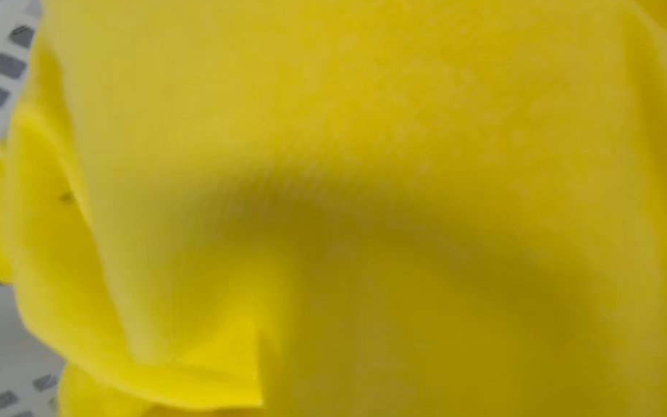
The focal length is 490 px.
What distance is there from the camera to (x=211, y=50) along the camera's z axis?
7.7 cm

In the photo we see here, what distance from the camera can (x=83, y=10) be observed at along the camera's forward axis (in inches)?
3.41

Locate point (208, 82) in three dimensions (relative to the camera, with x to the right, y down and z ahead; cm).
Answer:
(-1.7, -1.7, 7.7)

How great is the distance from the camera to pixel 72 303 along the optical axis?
0.158 m

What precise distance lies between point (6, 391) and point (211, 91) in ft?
0.617

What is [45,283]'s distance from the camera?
0.524 ft

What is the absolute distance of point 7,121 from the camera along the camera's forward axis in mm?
196

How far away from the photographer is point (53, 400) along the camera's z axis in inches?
8.64

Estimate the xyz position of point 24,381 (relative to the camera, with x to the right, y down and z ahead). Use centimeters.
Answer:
(-11.2, 6.1, 22.1)

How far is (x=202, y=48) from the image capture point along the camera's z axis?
0.078m

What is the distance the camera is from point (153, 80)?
81 mm

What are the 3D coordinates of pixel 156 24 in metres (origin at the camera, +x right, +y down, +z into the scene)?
(-0.025, -0.025, 0.081)

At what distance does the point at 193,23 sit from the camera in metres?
0.078
